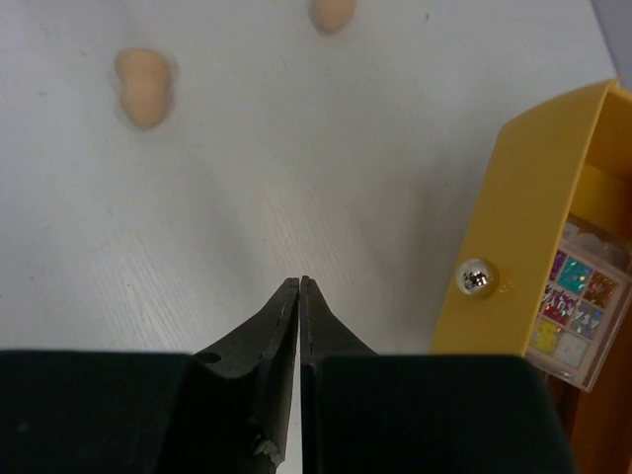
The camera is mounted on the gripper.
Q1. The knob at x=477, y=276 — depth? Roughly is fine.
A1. 21 cm.

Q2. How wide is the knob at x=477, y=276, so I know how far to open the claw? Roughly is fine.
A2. Probably around 2 cm.

